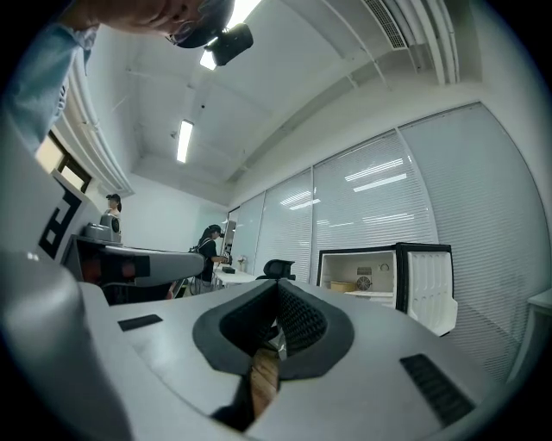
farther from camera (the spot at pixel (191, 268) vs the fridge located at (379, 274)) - The fridge located at (379, 274).
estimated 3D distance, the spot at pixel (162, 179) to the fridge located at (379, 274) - 4.28 meters.
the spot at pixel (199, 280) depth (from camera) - 1.65 meters.
